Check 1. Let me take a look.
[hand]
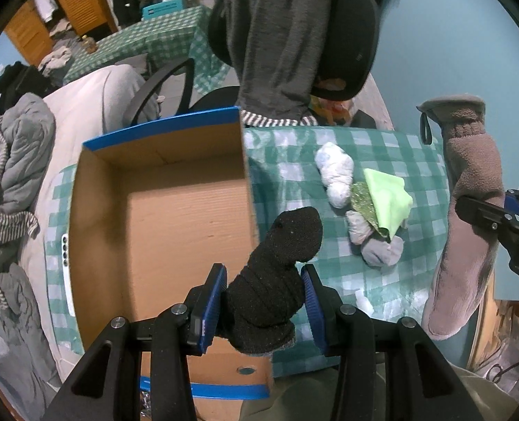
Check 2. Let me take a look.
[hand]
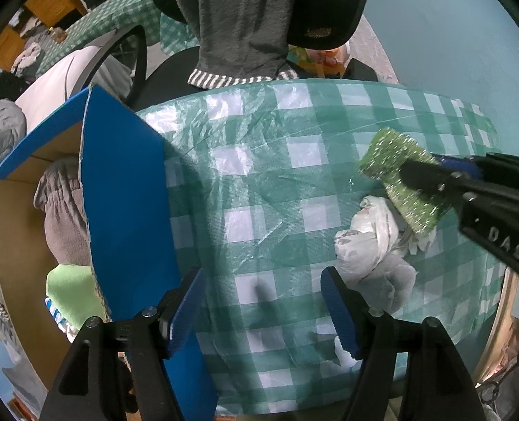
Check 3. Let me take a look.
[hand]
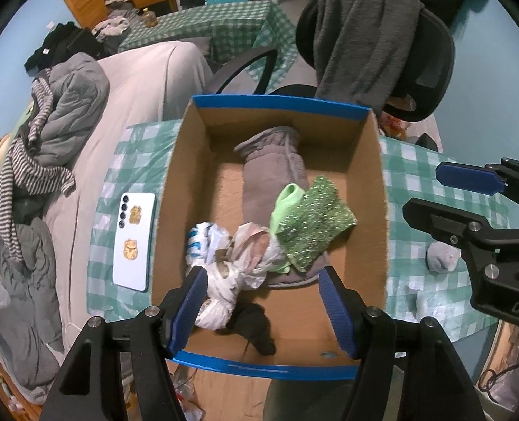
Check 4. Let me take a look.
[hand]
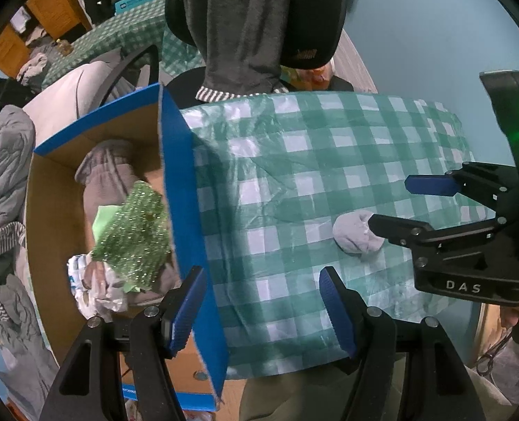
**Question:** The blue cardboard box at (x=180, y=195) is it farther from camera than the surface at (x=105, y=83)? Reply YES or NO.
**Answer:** NO.

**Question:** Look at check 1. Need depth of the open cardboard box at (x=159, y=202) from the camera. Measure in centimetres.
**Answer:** 30.0

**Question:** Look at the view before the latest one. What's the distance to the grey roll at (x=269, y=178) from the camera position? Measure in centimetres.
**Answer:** 25.6

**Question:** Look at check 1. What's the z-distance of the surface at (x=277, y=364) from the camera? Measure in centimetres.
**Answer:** 25.1

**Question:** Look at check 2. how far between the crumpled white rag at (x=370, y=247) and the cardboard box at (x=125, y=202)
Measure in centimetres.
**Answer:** 17.4

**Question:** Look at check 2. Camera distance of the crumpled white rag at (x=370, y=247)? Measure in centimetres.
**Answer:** 14.2

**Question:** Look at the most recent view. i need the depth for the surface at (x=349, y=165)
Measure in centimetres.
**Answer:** 26.6

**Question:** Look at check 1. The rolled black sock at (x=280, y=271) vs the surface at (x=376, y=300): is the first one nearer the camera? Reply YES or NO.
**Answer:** YES.

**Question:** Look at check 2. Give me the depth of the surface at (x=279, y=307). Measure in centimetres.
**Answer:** 18.6

